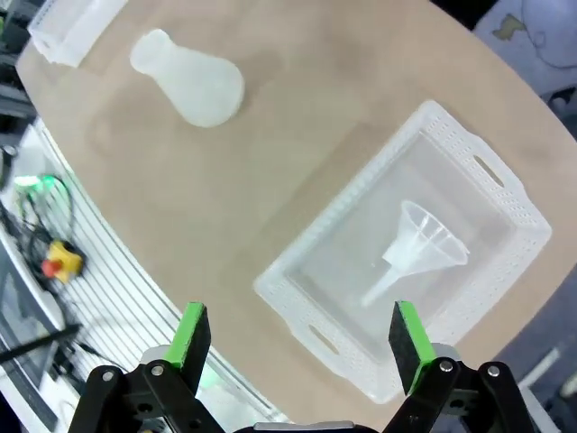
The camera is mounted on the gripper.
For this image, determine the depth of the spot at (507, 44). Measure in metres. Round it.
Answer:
1.13 m.
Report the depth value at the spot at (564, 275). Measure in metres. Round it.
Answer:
0.34 m.
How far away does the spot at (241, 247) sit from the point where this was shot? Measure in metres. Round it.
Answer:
0.44 m.
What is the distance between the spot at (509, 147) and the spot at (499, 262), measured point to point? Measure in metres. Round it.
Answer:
0.15 m.
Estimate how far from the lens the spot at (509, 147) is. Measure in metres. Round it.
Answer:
0.36 m.
